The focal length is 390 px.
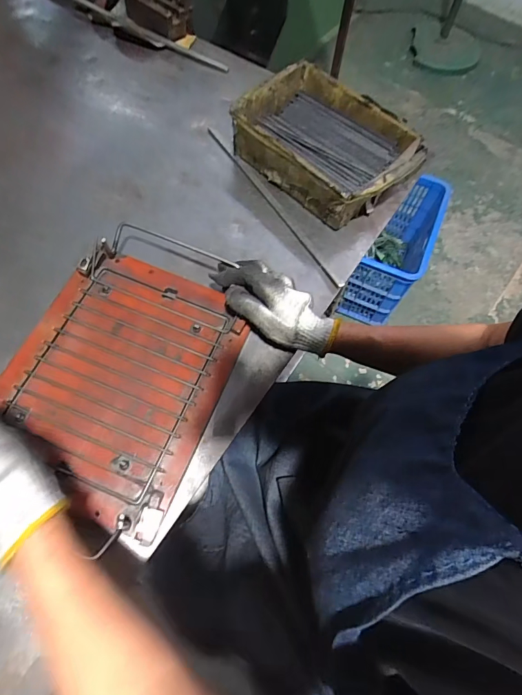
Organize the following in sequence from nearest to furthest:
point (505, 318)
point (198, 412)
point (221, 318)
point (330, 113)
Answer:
point (198, 412), point (221, 318), point (330, 113), point (505, 318)

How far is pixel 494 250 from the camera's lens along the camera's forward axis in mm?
1469

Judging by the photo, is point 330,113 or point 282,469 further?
point 330,113

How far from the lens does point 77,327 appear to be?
1.601ft

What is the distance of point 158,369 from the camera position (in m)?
0.476

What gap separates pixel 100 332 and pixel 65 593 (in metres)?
0.294

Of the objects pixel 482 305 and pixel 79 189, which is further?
pixel 482 305

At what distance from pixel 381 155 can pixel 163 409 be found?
0.485 metres

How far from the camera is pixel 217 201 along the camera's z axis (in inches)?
23.19

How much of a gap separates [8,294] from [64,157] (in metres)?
0.249

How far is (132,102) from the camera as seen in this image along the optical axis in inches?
27.43

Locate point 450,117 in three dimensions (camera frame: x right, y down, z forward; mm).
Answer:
(832, -1013, 1715)

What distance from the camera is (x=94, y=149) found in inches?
24.70

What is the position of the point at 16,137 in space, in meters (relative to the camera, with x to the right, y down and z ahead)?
(-0.378, -0.325, 0.604)

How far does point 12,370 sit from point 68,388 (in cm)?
7.1

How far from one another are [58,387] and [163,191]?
0.323 m

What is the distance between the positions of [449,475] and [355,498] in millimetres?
72

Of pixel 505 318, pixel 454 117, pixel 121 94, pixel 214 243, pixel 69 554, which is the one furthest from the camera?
pixel 454 117

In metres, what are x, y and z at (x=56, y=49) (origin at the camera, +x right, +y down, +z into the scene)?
(-0.423, -0.618, 0.807)

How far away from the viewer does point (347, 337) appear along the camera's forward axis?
467mm

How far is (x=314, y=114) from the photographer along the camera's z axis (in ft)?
2.070

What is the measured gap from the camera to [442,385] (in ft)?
0.998
